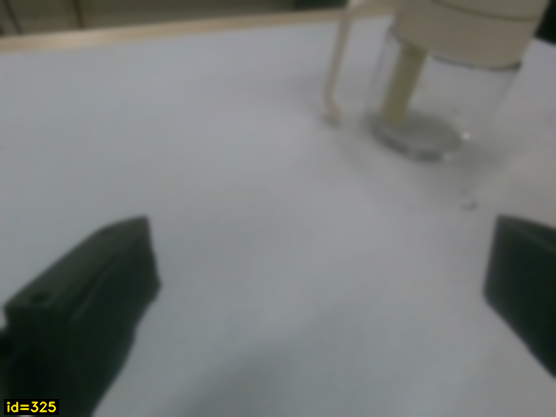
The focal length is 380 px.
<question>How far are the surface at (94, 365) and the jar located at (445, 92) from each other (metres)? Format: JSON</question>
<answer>{"value_m": 0.228}</answer>
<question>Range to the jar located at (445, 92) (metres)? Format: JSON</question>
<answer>{"value_m": 0.224}</answer>
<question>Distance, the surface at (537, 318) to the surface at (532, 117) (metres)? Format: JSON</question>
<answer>{"value_m": 0.326}</answer>
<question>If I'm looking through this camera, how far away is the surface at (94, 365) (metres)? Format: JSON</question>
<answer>{"value_m": 0.068}</answer>
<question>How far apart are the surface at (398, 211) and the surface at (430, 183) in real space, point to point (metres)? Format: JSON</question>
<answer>{"value_m": 0.040}</answer>
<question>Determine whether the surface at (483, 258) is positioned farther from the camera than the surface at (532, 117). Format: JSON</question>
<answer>{"value": false}</answer>
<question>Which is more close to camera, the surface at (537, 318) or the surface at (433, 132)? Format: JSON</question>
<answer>{"value": "surface at (537, 318)"}</answer>
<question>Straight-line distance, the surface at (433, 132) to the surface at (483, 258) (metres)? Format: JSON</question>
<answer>{"value_m": 0.089}</answer>
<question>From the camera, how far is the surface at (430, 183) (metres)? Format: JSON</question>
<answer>{"value_m": 0.240}</answer>
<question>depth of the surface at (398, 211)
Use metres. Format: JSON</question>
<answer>{"value_m": 0.217}</answer>
